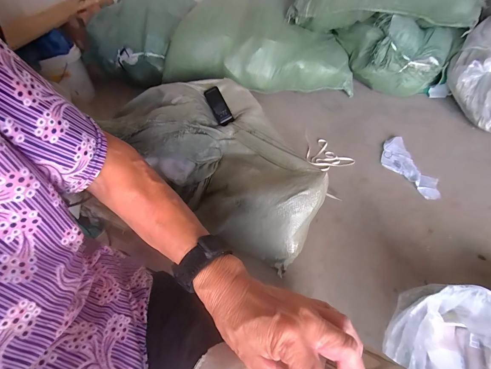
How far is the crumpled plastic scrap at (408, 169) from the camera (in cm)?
94.7
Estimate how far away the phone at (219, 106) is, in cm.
88.4
